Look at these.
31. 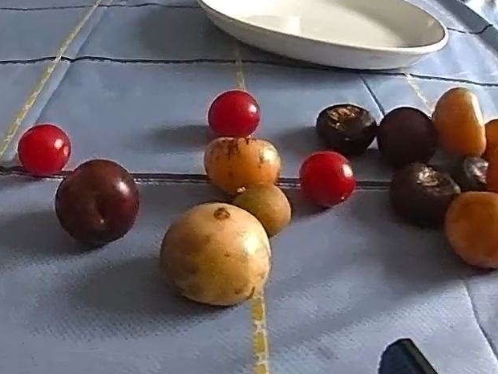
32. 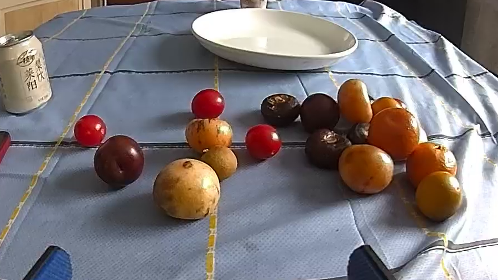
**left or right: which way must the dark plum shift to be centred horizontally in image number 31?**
right

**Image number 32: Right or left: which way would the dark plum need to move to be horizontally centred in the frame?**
right

